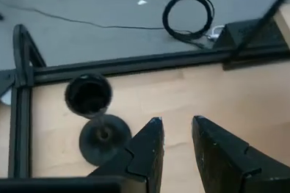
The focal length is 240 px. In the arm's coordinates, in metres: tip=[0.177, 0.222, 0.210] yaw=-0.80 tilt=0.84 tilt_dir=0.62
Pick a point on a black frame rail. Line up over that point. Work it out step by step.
Black frame rail: at (22, 114)
Spot straight below the gripper: (134, 176)
Offset right in the image: about -0.146 m
Offset up in the image: about 0.071 m
Image right, in the arm's axes = (cos(yaw), sin(yaw)) = (cos(-0.80), sin(-0.80)) = (0.697, -0.717)
Image up, in the arm's axes = (-sin(yaw), cos(yaw)) = (0.717, 0.697)
Move = offset right * image right + offset up * image up = -0.146 * (0.697, -0.717) + 0.071 * (0.717, 0.697) = (-0.051, 0.154) m
New position = tip + move = (0.177, 0.222) + (-0.051, 0.154) = (0.126, 0.376) m
Distance to move = sqrt((-0.051)^2 + 0.154^2) = 0.162 m
Lined up before moving (within 0.02 m)? 0.162 >= 0.02, so no
